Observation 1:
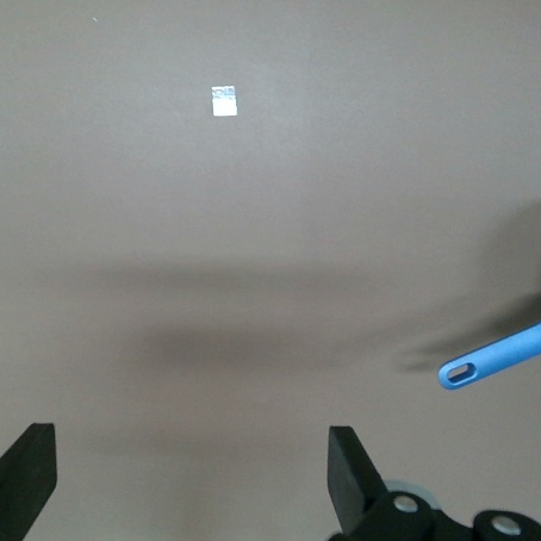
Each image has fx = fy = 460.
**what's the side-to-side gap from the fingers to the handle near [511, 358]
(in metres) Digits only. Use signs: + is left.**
-0.291

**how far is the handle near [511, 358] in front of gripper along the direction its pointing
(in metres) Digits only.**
0.278

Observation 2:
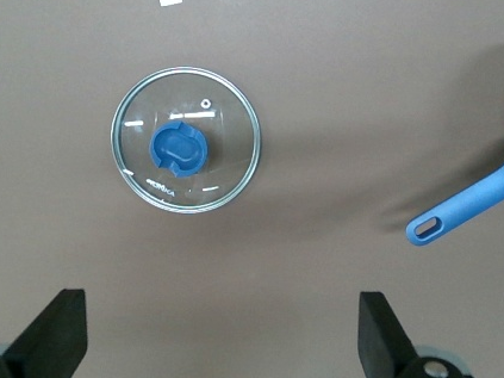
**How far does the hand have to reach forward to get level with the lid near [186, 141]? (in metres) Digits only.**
0.332

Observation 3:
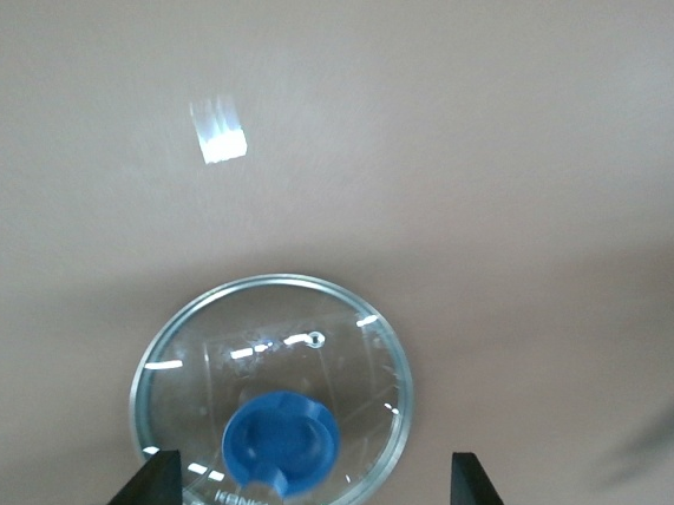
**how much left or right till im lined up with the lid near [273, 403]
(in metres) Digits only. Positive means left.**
0.031

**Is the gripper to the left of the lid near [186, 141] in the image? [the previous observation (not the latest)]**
Nope.

